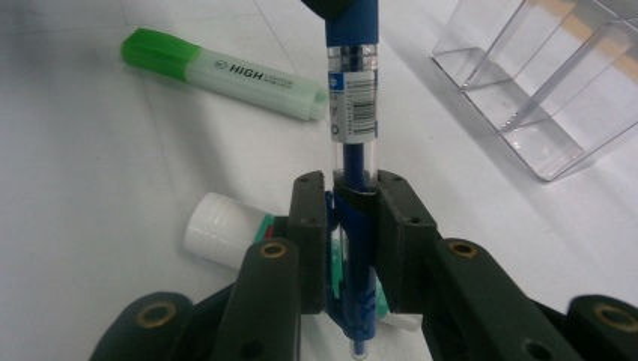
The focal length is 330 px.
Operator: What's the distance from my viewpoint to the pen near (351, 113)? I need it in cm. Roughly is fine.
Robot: 8 cm.
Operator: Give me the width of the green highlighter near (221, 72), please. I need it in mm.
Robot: 22 mm.
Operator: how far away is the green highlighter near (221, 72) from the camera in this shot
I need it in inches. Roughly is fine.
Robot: 7 in.
